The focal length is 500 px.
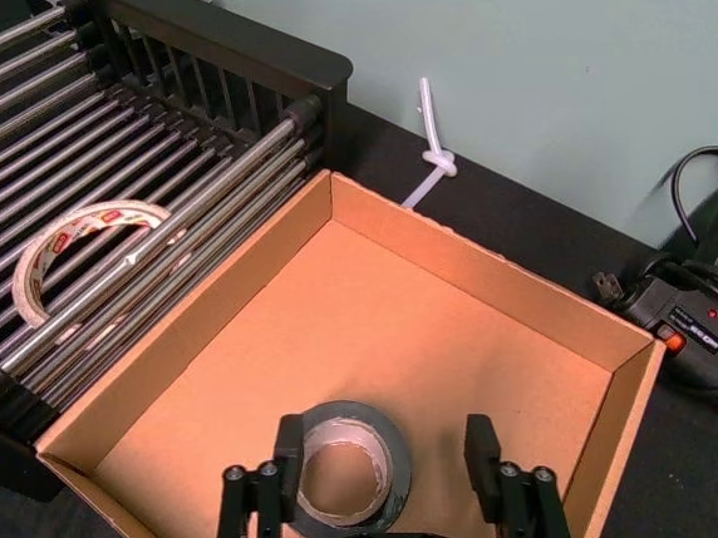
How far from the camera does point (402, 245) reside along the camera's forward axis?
0.295m

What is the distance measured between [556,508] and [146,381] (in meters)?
0.183

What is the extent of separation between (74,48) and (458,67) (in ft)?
0.896

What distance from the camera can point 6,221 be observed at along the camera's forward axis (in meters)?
0.307

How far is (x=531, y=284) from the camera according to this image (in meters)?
0.254

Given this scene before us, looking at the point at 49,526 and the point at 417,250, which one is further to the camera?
the point at 417,250

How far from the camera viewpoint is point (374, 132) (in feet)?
1.225

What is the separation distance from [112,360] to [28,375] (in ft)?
0.117

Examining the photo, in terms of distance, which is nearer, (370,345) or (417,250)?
(370,345)

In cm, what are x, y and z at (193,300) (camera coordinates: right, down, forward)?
(-7.8, 1.5, 23.5)

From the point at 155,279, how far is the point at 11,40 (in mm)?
215

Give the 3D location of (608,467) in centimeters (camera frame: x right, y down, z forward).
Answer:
(9.9, 7.9, 19.1)

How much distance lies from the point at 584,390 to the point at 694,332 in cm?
5.9

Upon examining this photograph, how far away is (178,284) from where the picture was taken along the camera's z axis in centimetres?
23.5

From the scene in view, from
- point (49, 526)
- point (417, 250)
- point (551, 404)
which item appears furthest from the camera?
point (417, 250)

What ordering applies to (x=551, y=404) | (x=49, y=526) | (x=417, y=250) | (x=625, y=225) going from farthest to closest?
(x=625, y=225)
(x=417, y=250)
(x=551, y=404)
(x=49, y=526)

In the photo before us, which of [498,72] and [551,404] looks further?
[498,72]

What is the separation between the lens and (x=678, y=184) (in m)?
0.277

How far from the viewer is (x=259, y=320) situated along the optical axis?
275mm

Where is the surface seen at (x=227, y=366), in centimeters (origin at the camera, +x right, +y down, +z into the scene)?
(-6.8, 5.1, 25.8)

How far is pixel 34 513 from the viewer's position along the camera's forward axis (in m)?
0.215

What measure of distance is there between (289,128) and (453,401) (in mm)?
163

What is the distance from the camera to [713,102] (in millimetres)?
248
